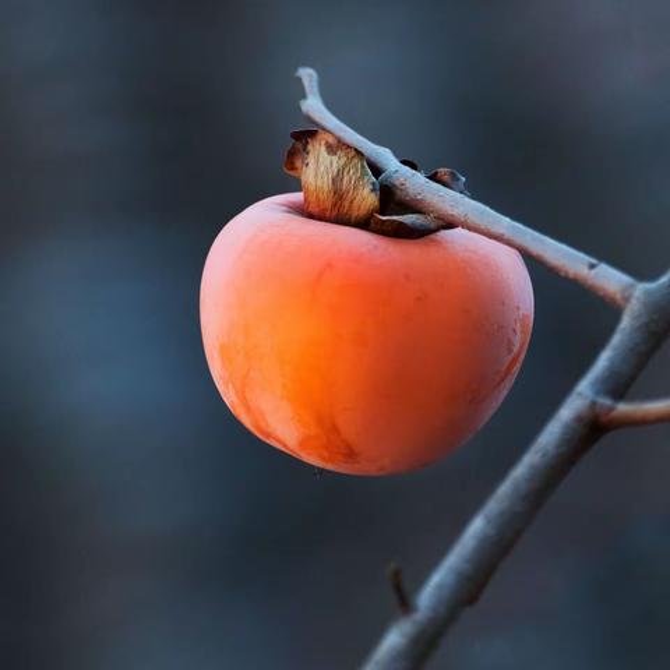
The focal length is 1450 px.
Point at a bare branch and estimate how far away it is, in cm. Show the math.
Position in the image: (466, 207)
Edge pixels: (302, 109), (626, 302)
Span in pixels = √((626 − 302)² + (302 − 109)²) = 377 px
Physical span ≈ 7.1 cm
Distance from the camera = focal length × physical span ÷ span in pixels = 1450 × 7.1 ÷ 377 = 27.3 cm
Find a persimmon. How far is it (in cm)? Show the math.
Position in the image: (360, 321)
Edge pixels: (218, 237), (500, 402)
Span in pixels = √((500 − 218)² + (402 − 237)²) = 327 px
Physical span ≈ 6.9 cm
Distance from the camera = focal length × physical span ÷ span in pixels = 1450 × 6.9 ÷ 327 = 30.6 cm
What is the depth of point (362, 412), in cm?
30.4
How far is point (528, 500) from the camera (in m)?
0.25
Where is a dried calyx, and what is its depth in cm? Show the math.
Position in the image: (356, 187)
Edge pixels: (286, 157), (451, 226)
Span in pixels = √((451 − 286)² + (226 − 157)²) = 179 px
Physical span ≈ 3.9 cm
Distance from the camera = focal length × physical span ÷ span in pixels = 1450 × 3.9 ÷ 179 = 31.6 cm
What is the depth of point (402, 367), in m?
0.30
